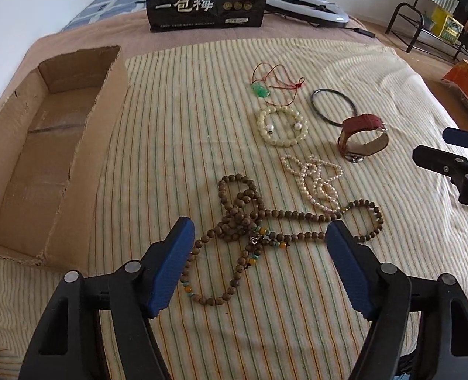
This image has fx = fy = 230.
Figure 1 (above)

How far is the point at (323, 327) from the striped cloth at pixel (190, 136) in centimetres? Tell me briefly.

Roughly 22.0 cm.

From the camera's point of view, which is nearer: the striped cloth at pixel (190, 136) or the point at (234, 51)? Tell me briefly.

That would be the striped cloth at pixel (190, 136).

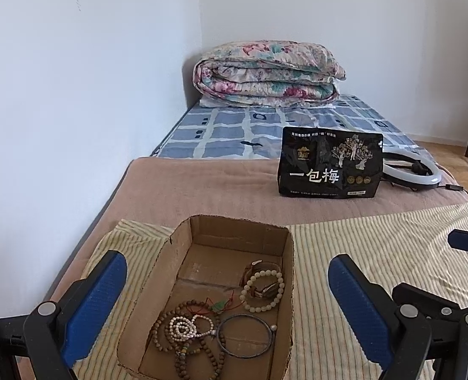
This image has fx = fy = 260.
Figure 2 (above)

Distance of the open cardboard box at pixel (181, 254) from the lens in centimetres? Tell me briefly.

Maybe 39.6 cm.

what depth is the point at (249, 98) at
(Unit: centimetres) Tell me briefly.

Maybe 120.3 cm.

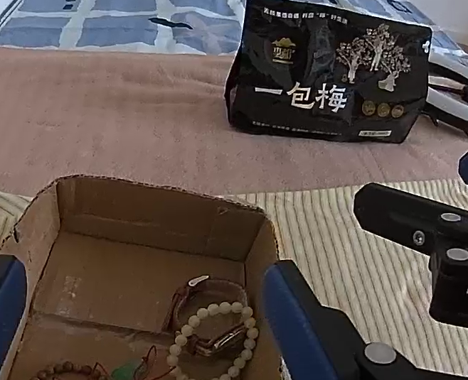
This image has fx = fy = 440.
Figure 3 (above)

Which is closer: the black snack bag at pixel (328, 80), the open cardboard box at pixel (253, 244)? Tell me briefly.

The open cardboard box is closest.

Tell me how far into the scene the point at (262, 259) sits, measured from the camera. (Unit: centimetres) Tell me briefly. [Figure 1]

18.1 cm from the camera.

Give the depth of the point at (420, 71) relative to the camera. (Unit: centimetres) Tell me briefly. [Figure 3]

That's 48.1 cm.

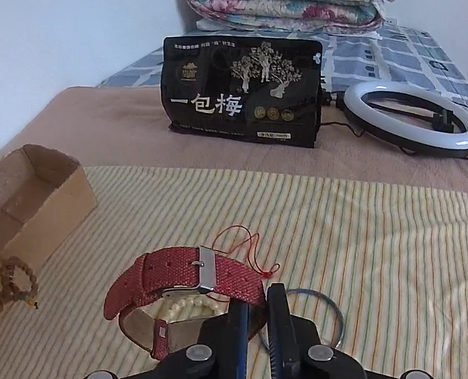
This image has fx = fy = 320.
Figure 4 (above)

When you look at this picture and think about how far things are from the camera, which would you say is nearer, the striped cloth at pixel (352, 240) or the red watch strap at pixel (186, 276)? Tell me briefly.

The red watch strap, I think.

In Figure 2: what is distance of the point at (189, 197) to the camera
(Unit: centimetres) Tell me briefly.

Roughly 56.7 cm from the viewpoint.

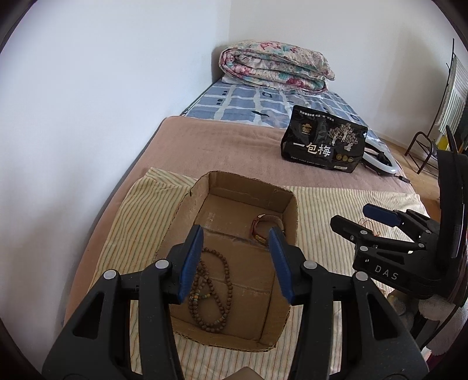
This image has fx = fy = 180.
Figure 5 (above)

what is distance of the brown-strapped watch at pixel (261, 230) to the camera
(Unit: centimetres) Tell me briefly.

Close to 30.6 cm.

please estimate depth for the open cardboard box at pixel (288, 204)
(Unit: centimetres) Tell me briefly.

31.8 cm or so.

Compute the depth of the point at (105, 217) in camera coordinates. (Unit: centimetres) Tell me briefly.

I'd estimate 29.5 cm.

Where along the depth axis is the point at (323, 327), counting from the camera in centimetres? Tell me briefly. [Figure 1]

It's roughly 15.4 cm from the lens.

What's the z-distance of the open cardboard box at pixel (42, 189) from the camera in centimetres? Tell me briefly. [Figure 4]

I'd estimate 40.5 cm.

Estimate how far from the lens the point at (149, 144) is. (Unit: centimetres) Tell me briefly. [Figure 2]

I'd estimate 80.3 cm.

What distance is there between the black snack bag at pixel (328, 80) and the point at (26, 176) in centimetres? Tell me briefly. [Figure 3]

approx 33.2 cm

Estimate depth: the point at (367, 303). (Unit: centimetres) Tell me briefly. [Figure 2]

The camera is 7.7 cm from the point at (367, 303).

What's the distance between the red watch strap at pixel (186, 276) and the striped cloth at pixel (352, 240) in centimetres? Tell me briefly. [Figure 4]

It comes to 23.9 cm.

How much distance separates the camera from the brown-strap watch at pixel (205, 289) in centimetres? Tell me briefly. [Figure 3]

The depth is 31.8 cm.

